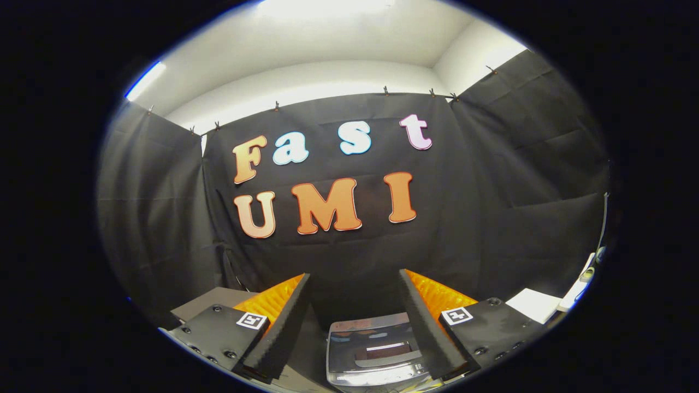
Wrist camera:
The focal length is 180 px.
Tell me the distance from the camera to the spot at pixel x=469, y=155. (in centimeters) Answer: 103.8 cm
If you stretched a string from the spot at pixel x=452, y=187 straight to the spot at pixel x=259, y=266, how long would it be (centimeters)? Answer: 142.1 cm
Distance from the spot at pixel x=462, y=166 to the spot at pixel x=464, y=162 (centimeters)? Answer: 4.7 cm
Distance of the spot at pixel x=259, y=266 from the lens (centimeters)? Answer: 97.3 cm
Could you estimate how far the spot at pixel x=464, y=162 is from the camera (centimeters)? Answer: 103.1 cm
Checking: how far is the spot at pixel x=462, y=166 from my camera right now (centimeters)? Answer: 103.0 cm
